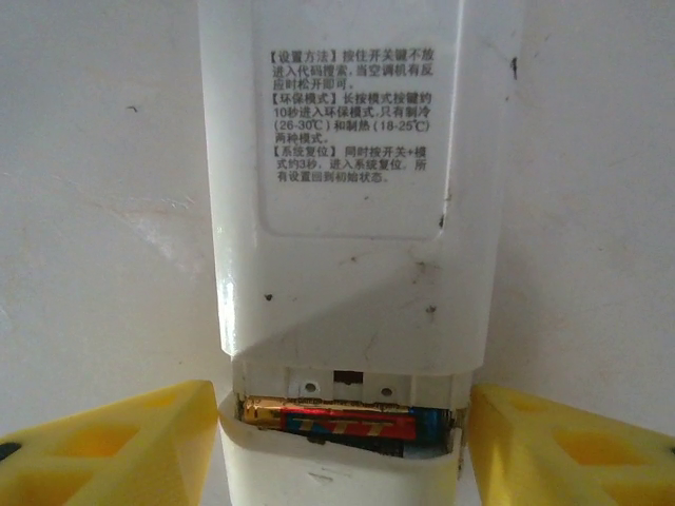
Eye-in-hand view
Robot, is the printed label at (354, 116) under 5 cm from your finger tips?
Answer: No.
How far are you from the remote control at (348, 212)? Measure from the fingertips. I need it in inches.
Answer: 1.8 in.
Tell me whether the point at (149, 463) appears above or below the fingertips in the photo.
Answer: Below.
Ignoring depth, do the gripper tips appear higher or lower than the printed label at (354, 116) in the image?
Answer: Lower.
